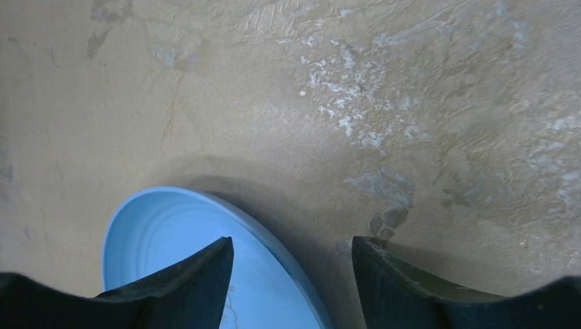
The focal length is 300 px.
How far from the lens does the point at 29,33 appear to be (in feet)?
0.865

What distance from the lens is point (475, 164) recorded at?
0.121m

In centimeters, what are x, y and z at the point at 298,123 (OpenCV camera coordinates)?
(0.1, -2.4, 15.5)

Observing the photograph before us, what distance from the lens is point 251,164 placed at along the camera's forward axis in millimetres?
175

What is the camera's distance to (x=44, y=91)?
0.890 feet

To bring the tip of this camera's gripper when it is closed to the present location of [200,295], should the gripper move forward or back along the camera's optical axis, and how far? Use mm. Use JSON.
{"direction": "back", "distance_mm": 54}

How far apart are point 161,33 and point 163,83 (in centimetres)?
3.1

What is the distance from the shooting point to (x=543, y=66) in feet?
0.344

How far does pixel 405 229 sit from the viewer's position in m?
0.139

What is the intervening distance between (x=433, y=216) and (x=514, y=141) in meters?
0.043

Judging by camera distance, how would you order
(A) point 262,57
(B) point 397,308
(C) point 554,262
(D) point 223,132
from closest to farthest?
(B) point 397,308, (C) point 554,262, (A) point 262,57, (D) point 223,132

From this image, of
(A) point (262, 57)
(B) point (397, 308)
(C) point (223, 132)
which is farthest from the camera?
(C) point (223, 132)

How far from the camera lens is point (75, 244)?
0.303 m

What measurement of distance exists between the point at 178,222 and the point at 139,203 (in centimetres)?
2.8

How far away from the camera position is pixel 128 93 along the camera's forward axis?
8.48 inches

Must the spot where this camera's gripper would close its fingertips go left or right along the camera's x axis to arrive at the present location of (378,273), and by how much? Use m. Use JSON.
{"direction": "right", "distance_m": 0.030}

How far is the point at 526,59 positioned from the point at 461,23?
2.7 cm

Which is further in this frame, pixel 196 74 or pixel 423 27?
pixel 196 74

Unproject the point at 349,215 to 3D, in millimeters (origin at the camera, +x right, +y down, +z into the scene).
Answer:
(27, 24, 152)

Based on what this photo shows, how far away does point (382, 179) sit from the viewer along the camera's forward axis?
14.0 cm

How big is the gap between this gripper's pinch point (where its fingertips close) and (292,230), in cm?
2.4

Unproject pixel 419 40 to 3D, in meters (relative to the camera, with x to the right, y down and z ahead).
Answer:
(0.051, -0.053, 0.121)

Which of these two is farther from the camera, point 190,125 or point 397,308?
point 190,125

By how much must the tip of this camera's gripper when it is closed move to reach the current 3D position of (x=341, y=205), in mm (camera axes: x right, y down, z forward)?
(26, -17, 7)

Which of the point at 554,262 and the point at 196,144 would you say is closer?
the point at 554,262

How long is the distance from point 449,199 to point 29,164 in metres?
0.400
